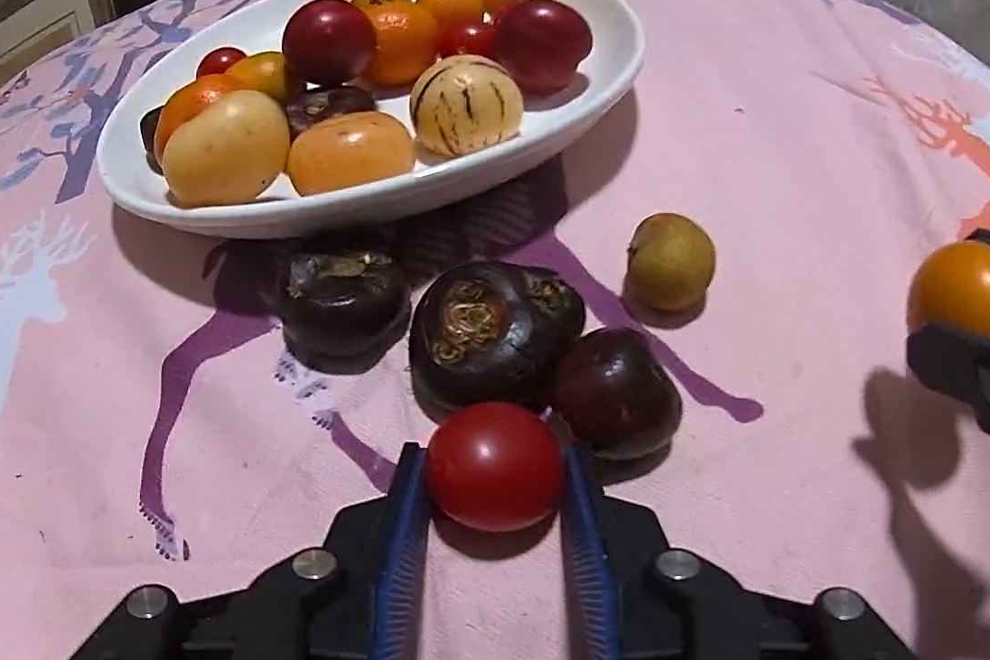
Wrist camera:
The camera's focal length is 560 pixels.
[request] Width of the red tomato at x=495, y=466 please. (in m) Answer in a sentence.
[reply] The width across the red tomato at x=495, y=466 works out to 0.029 m.
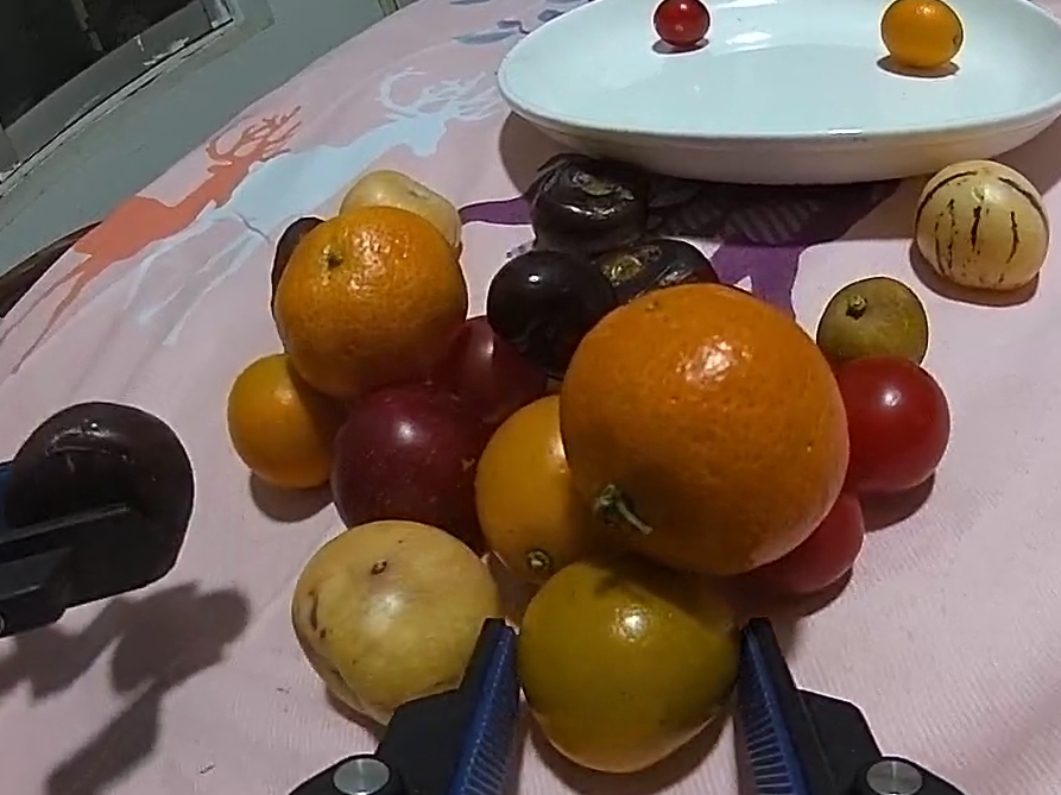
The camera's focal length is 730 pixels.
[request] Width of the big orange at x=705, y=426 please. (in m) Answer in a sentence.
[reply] The width across the big orange at x=705, y=426 works out to 0.041 m.
